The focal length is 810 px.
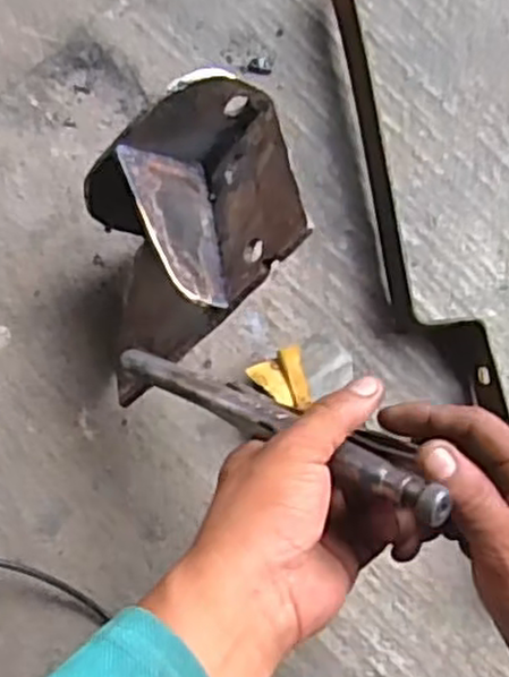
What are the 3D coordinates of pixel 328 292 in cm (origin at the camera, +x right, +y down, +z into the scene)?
(5.1, -3.2, 56.9)

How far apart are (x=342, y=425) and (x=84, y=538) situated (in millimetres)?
228

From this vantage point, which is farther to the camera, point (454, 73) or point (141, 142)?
point (454, 73)

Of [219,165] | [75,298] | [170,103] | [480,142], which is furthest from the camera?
[480,142]

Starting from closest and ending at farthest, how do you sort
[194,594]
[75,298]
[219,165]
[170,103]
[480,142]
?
[194,594]
[170,103]
[219,165]
[75,298]
[480,142]

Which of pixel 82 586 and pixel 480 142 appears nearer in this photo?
pixel 82 586

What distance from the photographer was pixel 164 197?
45.4 cm

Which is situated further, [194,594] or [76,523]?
[76,523]

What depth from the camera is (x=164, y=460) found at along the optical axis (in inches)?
21.13

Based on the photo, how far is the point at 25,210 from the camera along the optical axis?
54.5 centimetres

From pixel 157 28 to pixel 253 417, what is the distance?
1.031 feet

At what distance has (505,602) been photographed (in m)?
0.358

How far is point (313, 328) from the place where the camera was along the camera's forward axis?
55.9 centimetres

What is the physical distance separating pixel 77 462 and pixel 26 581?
0.082 metres

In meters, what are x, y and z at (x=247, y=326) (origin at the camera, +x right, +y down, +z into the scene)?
(-0.005, -0.008, 0.556)

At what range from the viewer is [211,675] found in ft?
1.024

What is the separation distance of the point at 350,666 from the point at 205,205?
1.040 feet

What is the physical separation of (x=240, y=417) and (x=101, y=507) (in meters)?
0.158

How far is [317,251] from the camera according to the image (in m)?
0.571

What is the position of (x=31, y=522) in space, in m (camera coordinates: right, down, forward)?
(-0.145, 0.119, 0.518)

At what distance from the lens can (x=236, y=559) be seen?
32.7 centimetres

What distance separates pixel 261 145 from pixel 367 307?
161 mm

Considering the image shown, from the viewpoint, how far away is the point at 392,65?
0.597 m
